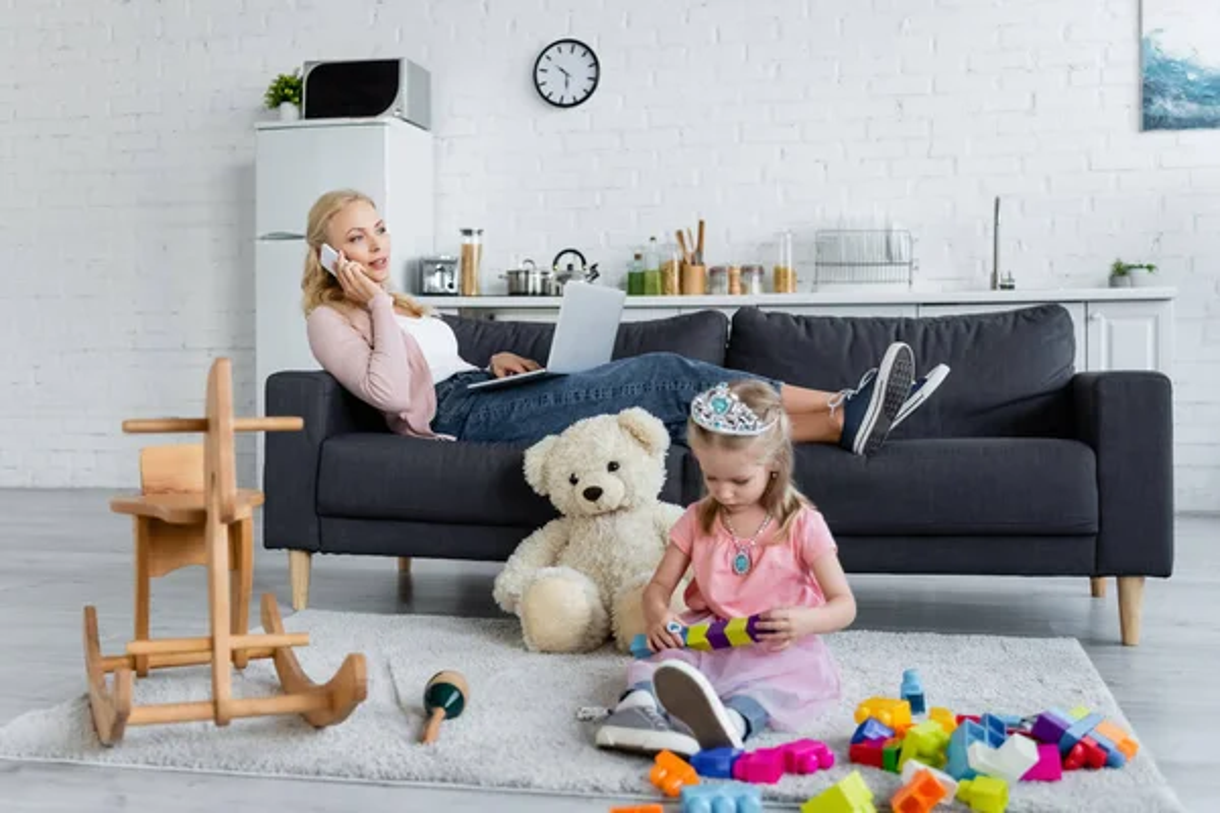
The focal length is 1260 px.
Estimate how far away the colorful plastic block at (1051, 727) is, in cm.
170.9
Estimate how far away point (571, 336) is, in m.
2.96
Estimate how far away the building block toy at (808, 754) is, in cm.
168.0
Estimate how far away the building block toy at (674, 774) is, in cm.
161.6
